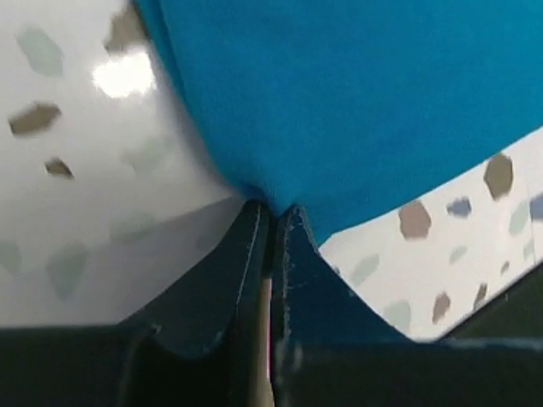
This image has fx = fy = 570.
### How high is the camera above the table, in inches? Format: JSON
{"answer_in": 5.1}

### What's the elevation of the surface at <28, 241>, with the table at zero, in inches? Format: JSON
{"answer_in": 0.0}

